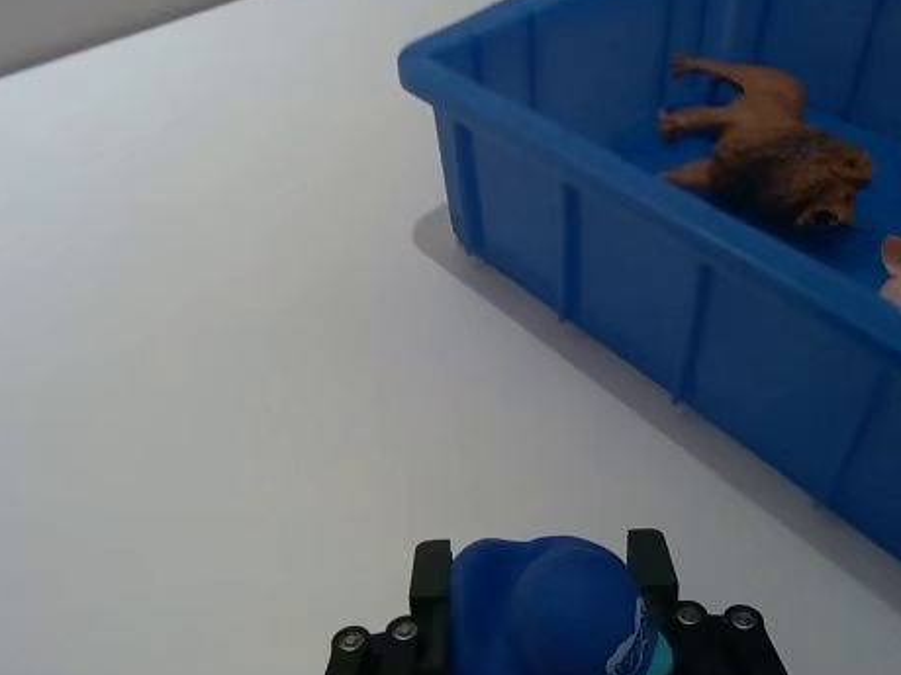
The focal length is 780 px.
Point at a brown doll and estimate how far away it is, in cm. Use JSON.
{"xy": [776, 171], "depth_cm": 25.0}
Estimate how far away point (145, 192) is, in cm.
31.2
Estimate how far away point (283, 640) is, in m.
0.181
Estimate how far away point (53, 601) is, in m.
0.190
